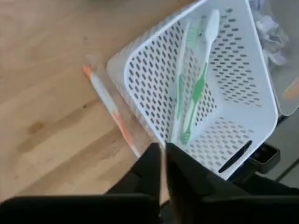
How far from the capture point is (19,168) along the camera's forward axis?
0.221 metres

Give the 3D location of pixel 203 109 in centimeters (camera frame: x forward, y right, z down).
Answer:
(32.7, 8.2, -0.4)

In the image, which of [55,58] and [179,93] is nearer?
[55,58]

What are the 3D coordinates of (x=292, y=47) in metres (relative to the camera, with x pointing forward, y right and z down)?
(0.349, 0.231, -0.105)

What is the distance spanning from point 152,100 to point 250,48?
128mm

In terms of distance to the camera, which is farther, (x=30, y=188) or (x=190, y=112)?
(x=190, y=112)

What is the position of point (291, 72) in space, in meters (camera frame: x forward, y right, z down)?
(0.345, 0.227, -0.063)

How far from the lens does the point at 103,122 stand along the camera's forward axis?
0.867ft

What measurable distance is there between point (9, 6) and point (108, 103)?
13.4 centimetres

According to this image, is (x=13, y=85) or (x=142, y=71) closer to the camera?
(x=13, y=85)

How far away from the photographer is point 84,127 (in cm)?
25.4

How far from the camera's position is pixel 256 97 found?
0.276 m

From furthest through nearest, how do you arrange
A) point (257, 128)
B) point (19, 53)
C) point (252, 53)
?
point (257, 128) > point (252, 53) > point (19, 53)

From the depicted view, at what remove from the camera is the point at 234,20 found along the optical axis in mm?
222

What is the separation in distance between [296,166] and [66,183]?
265.0 cm

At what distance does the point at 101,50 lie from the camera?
0.752 ft

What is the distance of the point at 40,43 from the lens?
201mm

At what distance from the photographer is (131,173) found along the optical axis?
72mm

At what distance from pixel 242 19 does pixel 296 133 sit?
2330 mm

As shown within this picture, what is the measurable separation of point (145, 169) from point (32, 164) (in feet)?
0.661

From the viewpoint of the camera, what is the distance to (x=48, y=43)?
8.04 inches

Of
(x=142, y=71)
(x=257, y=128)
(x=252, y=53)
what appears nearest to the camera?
(x=252, y=53)

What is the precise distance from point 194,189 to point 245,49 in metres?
0.217
